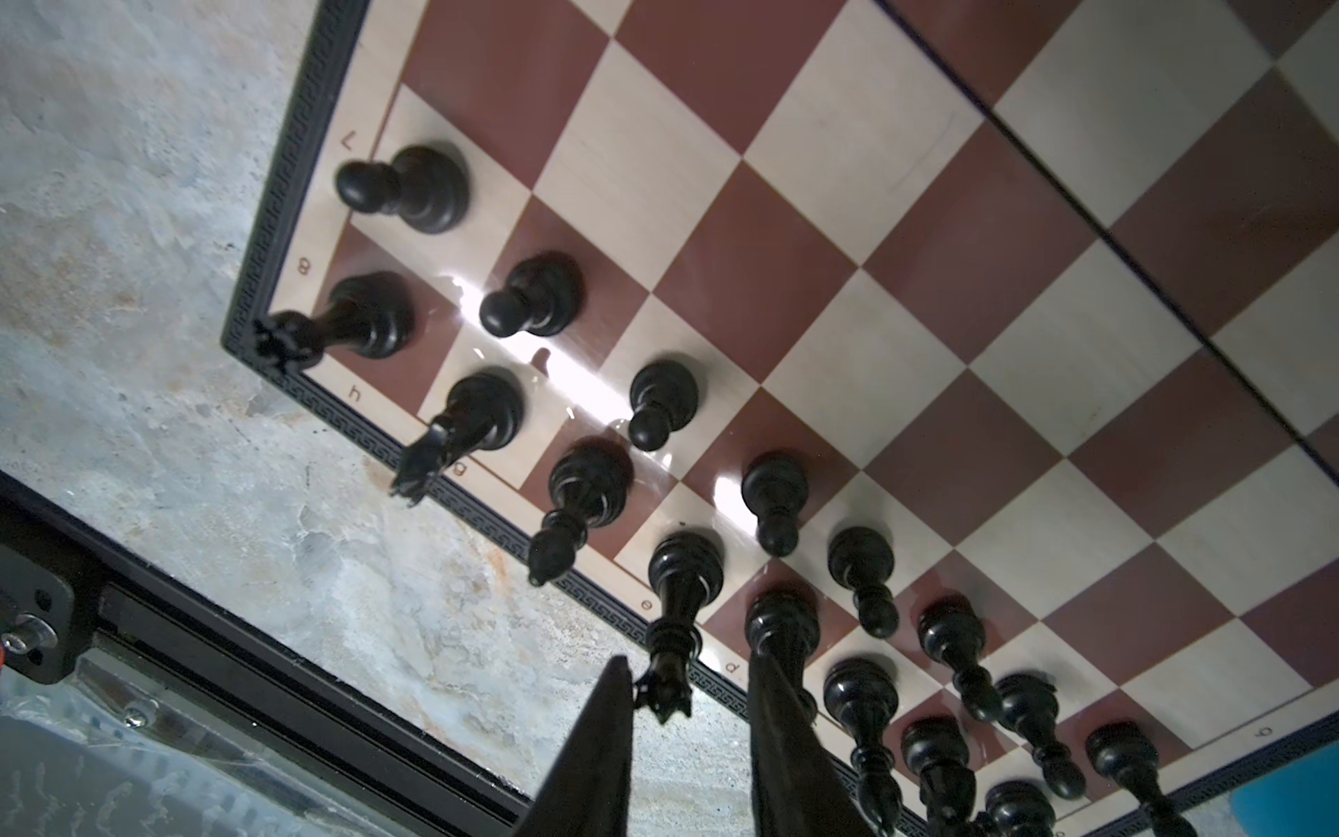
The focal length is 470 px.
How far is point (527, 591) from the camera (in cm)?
15.9
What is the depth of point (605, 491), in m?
0.11
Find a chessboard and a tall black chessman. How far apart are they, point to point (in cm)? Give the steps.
Chessboard: at (806, 219), depth ≈ 9.4 cm
Tall black chessman: at (481, 416), depth ≈ 10.5 cm
Gap in the image plane ≈ 7.9 cm
Depth gap = 10.5 - 9.4 = 1.1 cm
Straight-line distance = √(gap in the image plane² + depth gap²) = √(7.9² + 1.1²) = 8.0 cm
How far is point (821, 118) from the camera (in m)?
0.09
